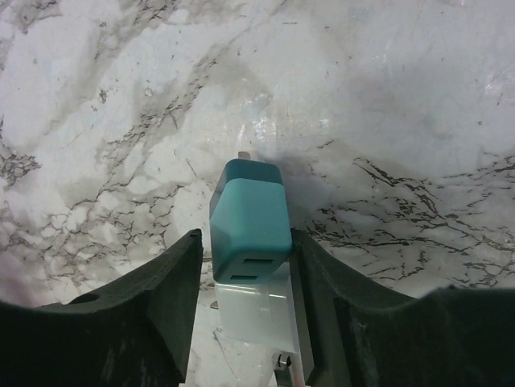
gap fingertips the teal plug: 1.1 inches.
